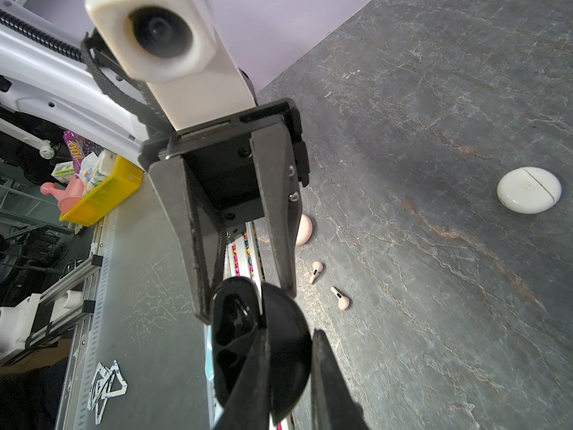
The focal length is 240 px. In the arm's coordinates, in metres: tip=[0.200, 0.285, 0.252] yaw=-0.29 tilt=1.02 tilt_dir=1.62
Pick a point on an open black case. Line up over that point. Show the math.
Open black case: pixel (235, 327)
Going straight down, the gripper lands at: (287, 346)
Offset right in the image ≈ -0.018 m
Offset up in the image ≈ 0.006 m
Image right, in the arm's axes = (cos(yaw), sin(yaw)) = (cos(-0.29), sin(-0.29)) = (0.958, -0.286)
Image up, in the arm's axes = (-sin(yaw), cos(yaw)) = (0.286, 0.958)
Move = offset right · image right + offset up · image up = -0.018 · (0.958, -0.286) + 0.006 · (0.286, 0.958) = (-0.016, 0.011) m
Target = tip + move = (0.200, 0.285) + (-0.016, 0.011) = (0.184, 0.296) m
Length of the move = √((-0.016)² + 0.011²) = 0.019 m
Already lined up (within 0.02 m)? 0.019 < 0.02, so yes
